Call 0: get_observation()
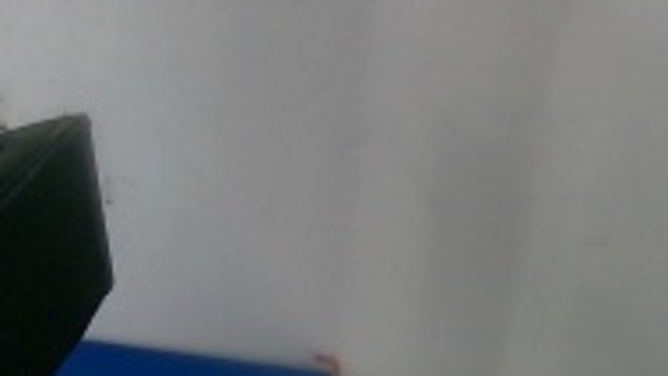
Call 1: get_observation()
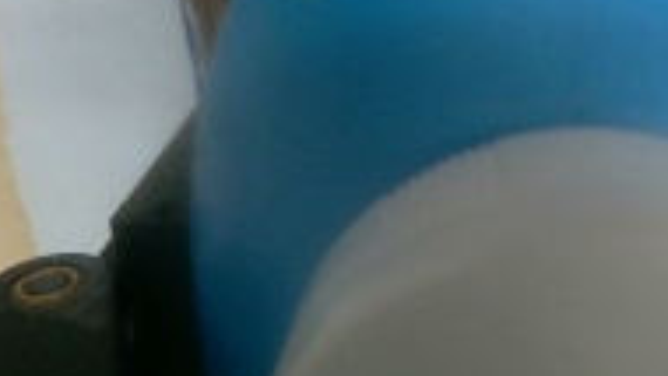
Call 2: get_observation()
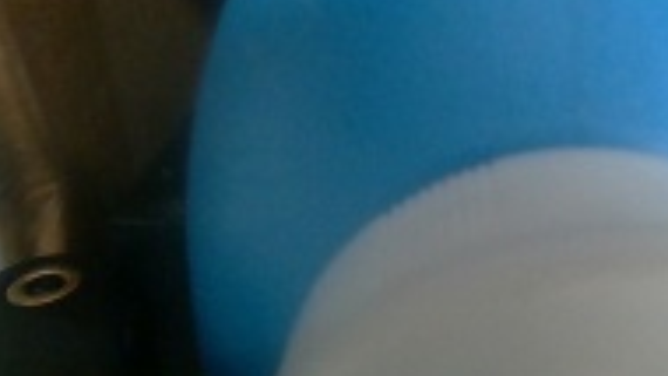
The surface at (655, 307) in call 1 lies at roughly 5.1 centimetres from the camera.
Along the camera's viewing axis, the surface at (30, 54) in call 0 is 24.4 centimetres out.
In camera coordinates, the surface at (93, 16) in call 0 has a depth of 23.4 centimetres.
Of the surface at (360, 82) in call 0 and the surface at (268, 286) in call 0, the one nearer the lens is the surface at (360, 82) in call 0.
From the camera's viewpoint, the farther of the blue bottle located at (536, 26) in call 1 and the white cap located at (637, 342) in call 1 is the blue bottle.
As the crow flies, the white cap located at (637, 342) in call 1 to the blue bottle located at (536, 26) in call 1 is 3.3 centimetres.
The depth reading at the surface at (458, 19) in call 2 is 6.8 centimetres.
